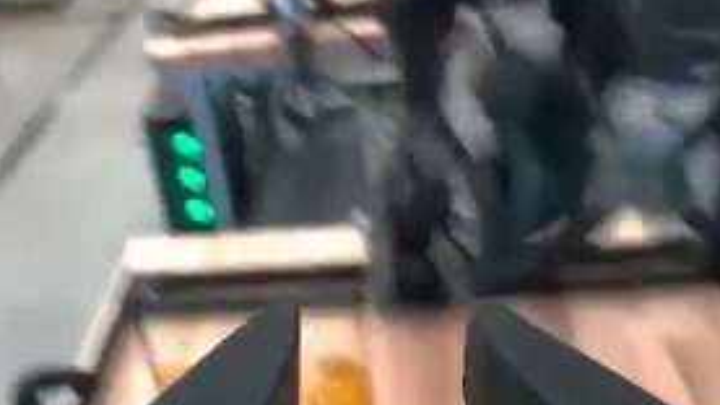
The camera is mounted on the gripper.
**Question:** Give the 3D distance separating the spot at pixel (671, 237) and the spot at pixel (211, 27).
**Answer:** 4.5 ft.

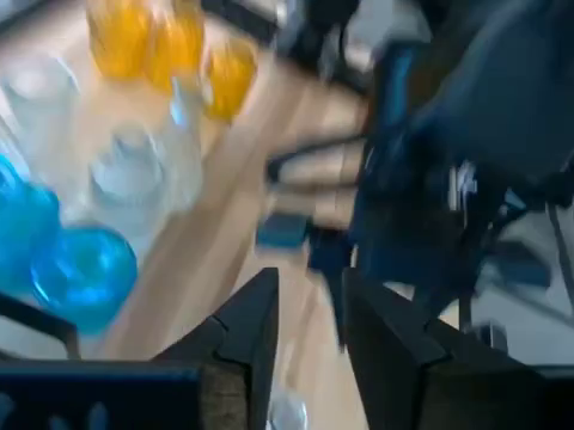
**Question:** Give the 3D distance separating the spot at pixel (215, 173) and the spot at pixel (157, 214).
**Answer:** 0.5 ft.

